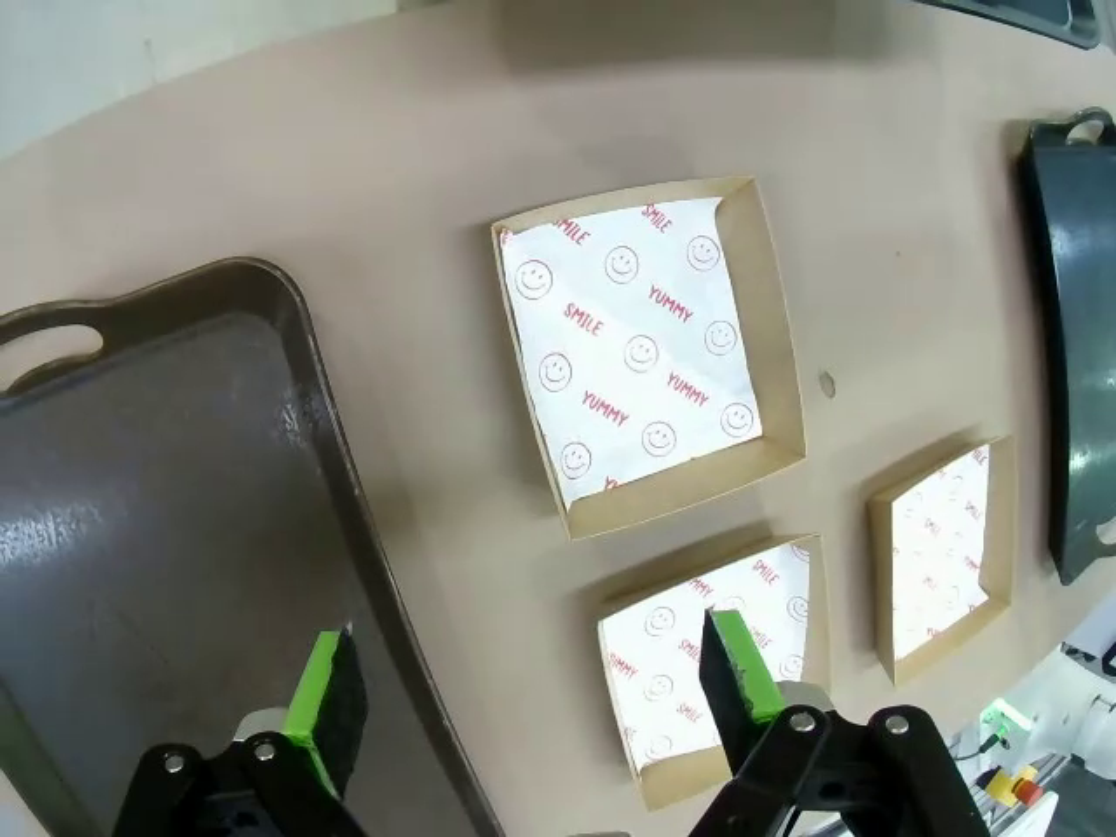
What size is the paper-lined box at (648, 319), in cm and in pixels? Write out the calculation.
Real size ~ 15.4 cm
Opposite edges: (620, 193), (691, 504)
Size in pixels = sqrt((691 - 620)**2 + (504 - 193)**2) = 319 px
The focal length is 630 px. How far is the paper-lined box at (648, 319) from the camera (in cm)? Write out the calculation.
Depth = focal length * real size / size in pixels = 630 * 15.4 / 319 = 30.4 cm
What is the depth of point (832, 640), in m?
0.374
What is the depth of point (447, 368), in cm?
28.9
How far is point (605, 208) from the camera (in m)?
0.285
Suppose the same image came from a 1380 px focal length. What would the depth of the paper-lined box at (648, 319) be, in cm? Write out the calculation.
Depth = focal length * real size / size in pixels = 1380 * 15.4 / 319 = 66.6 cm
